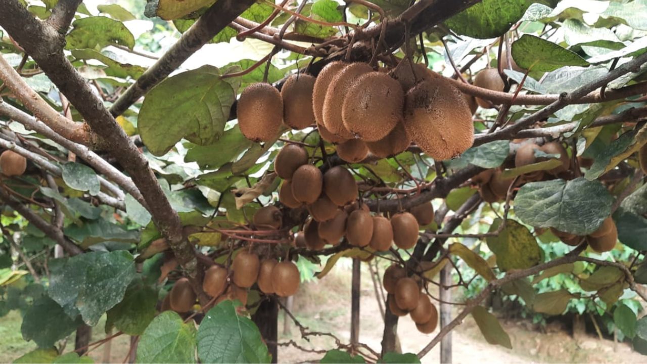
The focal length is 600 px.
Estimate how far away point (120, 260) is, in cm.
80.4
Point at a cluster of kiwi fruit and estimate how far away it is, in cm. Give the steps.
Pixel: (365, 110)
Endpoints: (238, 103), (471, 115)
Span in the image = sqrt((471 - 238)**2 + (115 - 103)**2) = 233 px
Physical span ~ 19.0 cm
Distance = focal length * physical span / span in the image = 600 * 19.0 / 233 = 48.9 cm
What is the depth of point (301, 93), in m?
0.566
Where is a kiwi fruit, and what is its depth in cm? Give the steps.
Pixel: (438, 119)
Endpoints: (421, 82), (455, 155)
Span in the image = sqrt((455 - 421)**2 + (155 - 82)**2) = 81 px
Physical span ~ 6.3 cm
Distance = focal length * physical span / span in the image = 600 * 6.3 / 81 = 46.7 cm
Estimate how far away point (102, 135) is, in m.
0.554
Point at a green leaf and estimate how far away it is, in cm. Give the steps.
Pixel: (186, 109)
Endpoints: (141, 135), (230, 85)
Span in the image = sqrt((230 - 141)**2 + (135 - 85)**2) = 102 px
Physical span ~ 10.2 cm
Distance = focal length * physical span / span in the image = 600 * 10.2 / 102 = 60.0 cm
